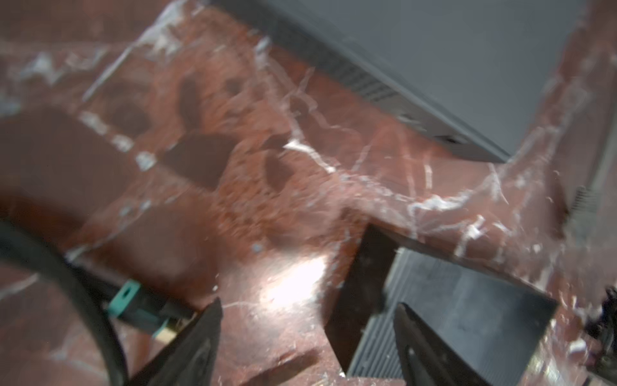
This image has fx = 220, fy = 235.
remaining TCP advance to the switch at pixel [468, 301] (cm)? The forward offset of the switch at pixel [468, 301] from the gripper's fingertips along the gripper's pointing direction is 1.8cm.
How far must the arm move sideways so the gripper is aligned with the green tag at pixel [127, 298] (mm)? The left/right gap between the gripper fingers and the green tag at pixel [127, 298] measures 72mm left.
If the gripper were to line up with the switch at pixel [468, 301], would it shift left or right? The switch at pixel [468, 301] lies to the gripper's right.
